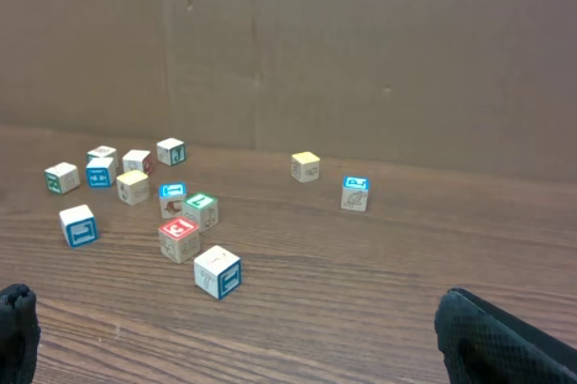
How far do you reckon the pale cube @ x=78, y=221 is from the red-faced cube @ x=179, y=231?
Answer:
4.4 inches
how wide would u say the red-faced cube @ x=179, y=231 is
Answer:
1.5 inches
